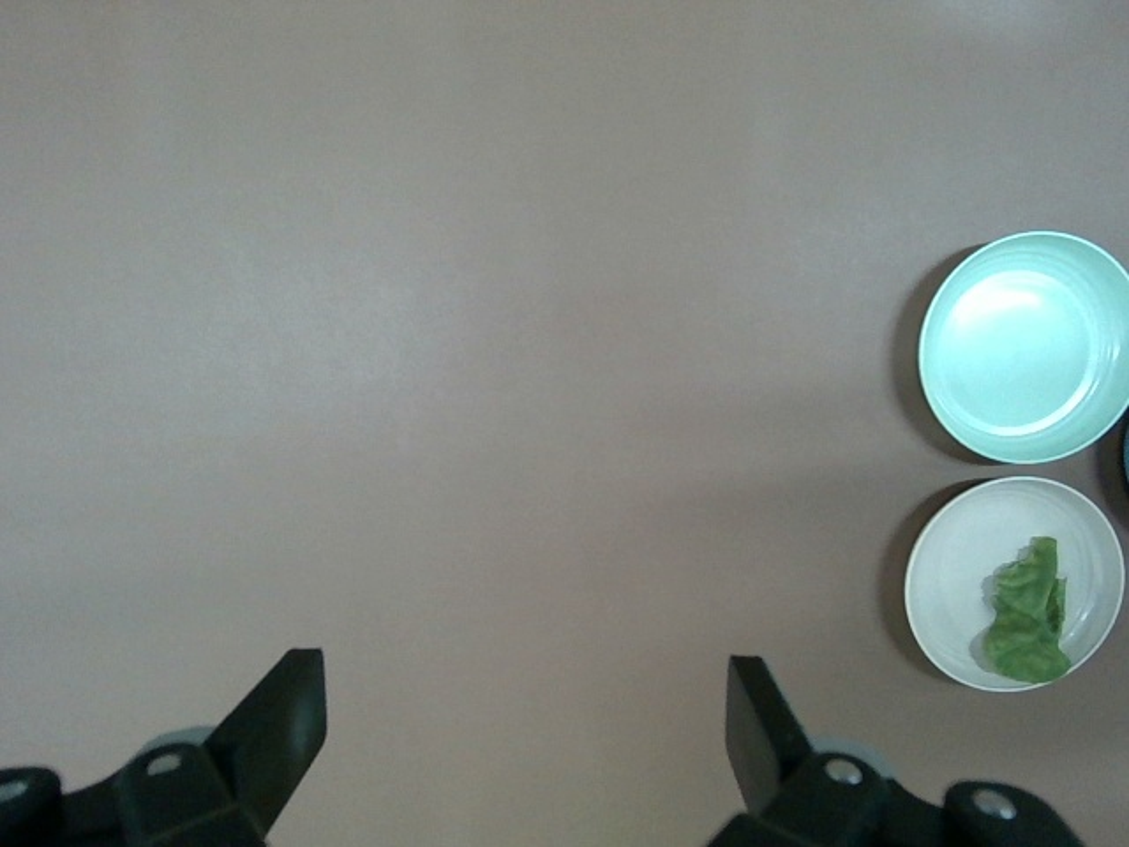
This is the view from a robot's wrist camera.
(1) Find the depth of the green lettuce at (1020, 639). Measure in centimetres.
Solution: Somewhere near 60.8 centimetres.
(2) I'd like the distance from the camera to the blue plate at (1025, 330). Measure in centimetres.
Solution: That's 59.9 centimetres.
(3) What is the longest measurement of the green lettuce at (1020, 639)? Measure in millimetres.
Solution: I'd put the green lettuce at (1020, 639) at 108 millimetres.
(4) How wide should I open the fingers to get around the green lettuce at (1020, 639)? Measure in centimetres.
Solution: 6.1 centimetres or so.
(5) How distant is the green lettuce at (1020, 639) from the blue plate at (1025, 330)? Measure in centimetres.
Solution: I'd say 27.6 centimetres.
